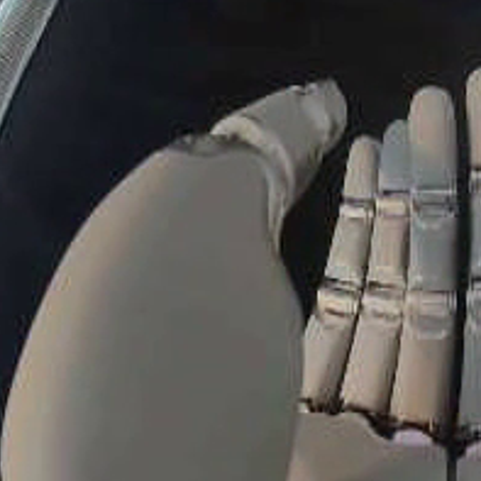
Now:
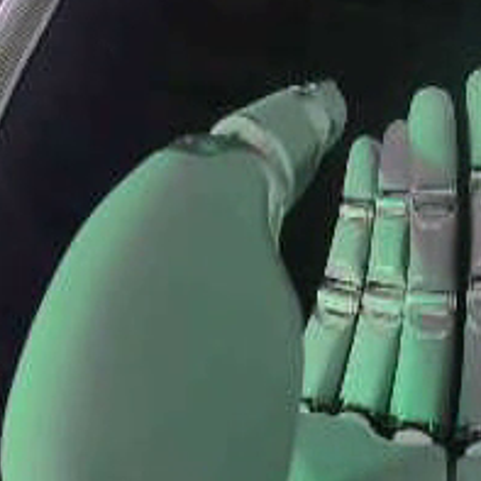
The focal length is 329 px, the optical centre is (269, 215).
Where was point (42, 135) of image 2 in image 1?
[43, 136]
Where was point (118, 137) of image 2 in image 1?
[118, 134]
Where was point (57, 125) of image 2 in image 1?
[57, 125]
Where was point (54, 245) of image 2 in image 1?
[57, 245]
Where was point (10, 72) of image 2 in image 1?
[10, 75]
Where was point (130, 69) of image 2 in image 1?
[129, 66]
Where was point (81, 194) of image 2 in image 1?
[83, 192]
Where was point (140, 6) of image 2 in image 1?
[138, 2]
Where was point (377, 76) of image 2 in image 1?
[379, 62]
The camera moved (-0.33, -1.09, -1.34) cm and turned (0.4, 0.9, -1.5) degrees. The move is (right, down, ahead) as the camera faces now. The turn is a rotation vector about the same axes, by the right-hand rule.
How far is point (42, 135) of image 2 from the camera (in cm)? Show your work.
In image 1: (43, 136)
Lens distortion: too large to triangulate
Depth ~ 95.5 cm
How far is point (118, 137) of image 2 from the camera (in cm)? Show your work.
In image 1: (118, 134)
Lens distortion: too large to triangulate
Depth ~ 84.4 cm
